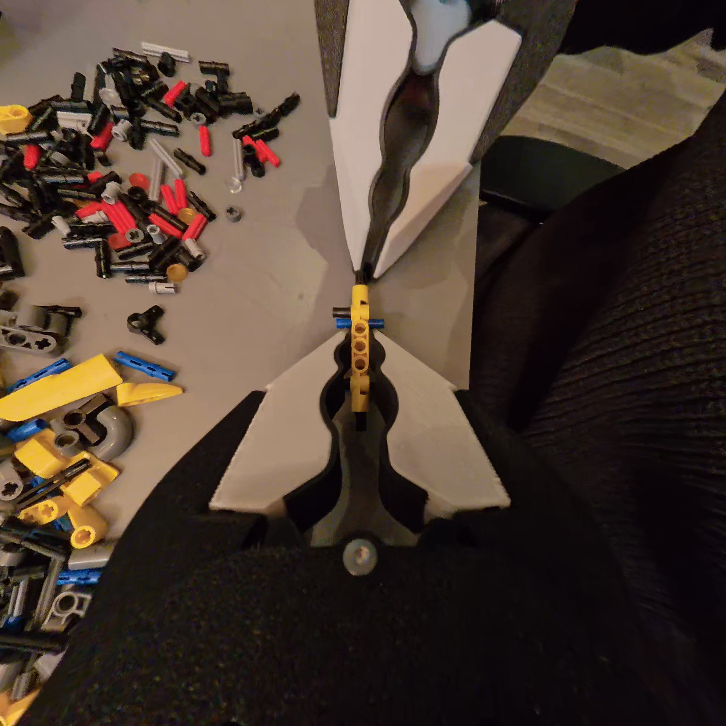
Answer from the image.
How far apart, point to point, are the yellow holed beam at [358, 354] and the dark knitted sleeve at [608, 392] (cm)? 11.2 cm
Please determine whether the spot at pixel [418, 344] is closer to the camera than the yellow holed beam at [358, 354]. No
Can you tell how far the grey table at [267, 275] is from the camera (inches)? 6.1 in
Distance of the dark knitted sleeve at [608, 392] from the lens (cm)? 13.5 cm
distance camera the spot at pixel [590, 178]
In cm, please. 31.4 cm
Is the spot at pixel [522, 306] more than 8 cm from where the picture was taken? Yes
